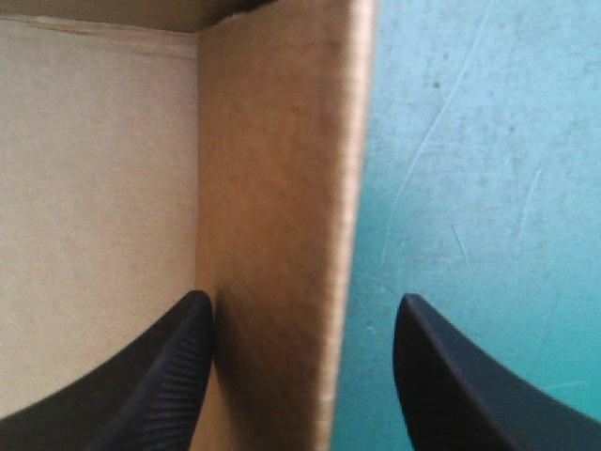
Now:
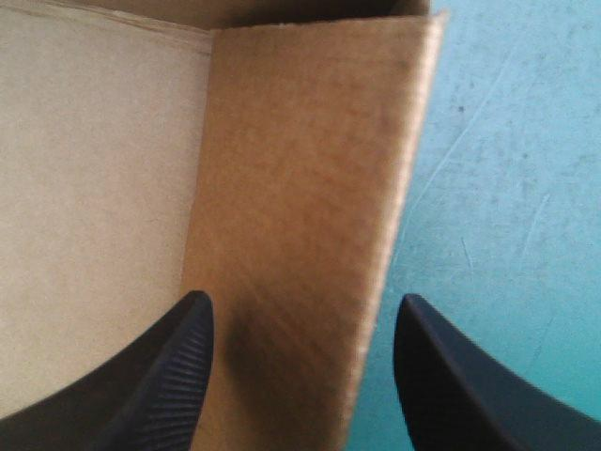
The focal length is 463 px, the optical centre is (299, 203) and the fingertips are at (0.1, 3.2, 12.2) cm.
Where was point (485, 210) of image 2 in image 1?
[474, 193]
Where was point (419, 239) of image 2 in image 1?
[406, 231]
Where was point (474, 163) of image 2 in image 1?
[457, 142]
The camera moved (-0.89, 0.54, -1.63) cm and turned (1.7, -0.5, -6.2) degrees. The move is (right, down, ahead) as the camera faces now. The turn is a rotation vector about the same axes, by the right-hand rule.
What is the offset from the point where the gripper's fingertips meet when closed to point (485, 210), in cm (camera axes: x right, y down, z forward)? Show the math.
Same point in image 1: (474, 193)
Lens distortion: small
With the camera's turn undone = (474, 193) rotated by (-1.7, 0.5, 6.2) degrees = (478, 226)
Parallax in y = 226 - 210 = 16 px
Pixels from centre = 226 - 203 = 23 px
Depth = (focal length * move down - pixels from centre * move ahead) / parallax = (463 * 0.54 - 23 * (-1.63)) / 16 = (250.02 - (-37.49)) / 16 = 287.51 / 16 = 18.0 cm
Right of the camera = (x - centre x) * depth / focal length = (485 - 299) * 18.0 / 463 = 7.2 cm
Down from the camera = (y - centre y) * depth / focal length = (210 - 203) * 18.0 / 463 = 0.3 cm
Offset = (right, down, depth) - fingertips = (7.2, 0.3, 18.0) - (0.1, 3.2, 12.2) = (7.1, -2.9, 5.8) cm
If I closed now, would that point be between the fingertips? no
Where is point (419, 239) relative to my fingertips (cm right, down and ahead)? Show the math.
Same point in image 1: (406, 231)
Lens distortion: small
With the camera's turn undone = (406, 231) rotated by (-1.7, 0.5, 6.2) degrees = (406, 257)
Parallax in y = 257 - 239 = 18 px
Pixels from centre = 257 - 203 = 54 px
Depth = (focal length * move down - pixels from centre * move ahead) / parallax = (463 * 0.54 - 54 * (-1.63)) / 18 = (250.02 - (-88.02)) / 18 = 338.04 / 18 = 18.8 cm
Right of the camera = (x - centre x) * depth / focal length = (419 - 299) * 18.8 / 463 = 4.9 cm
Down from the camera = (y - centre y) * depth / focal length = (239 - 203) * 18.8 / 463 = 1.5 cm
Offset = (right, down, depth) - fingertips = (4.9, 1.5, 18.8) - (0.1, 3.2, 12.2) = (4.8, -1.7, 6.6) cm
If I closed now, would that point be between the fingertips? no
